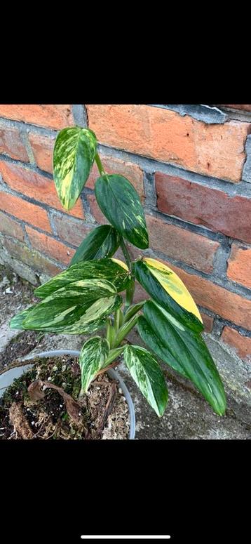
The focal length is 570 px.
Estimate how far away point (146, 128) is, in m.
0.862
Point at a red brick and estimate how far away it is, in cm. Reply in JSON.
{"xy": [181, 244], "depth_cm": 96.9}
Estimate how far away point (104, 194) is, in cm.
78.4
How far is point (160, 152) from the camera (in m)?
0.872
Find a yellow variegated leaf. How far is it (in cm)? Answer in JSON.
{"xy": [168, 292], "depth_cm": 80.0}
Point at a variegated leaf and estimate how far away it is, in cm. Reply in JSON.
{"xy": [183, 352], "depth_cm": 79.4}
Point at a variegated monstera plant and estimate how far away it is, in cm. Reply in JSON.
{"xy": [113, 278], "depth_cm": 80.9}
